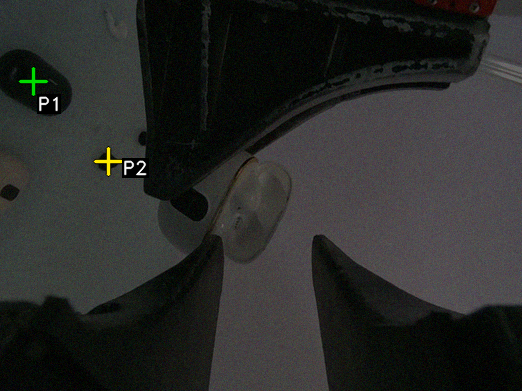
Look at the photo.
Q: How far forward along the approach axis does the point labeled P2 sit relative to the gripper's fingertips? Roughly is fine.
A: Still 0.22 meters.
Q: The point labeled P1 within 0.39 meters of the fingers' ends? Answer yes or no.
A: yes
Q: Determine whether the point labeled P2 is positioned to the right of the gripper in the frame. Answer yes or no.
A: no
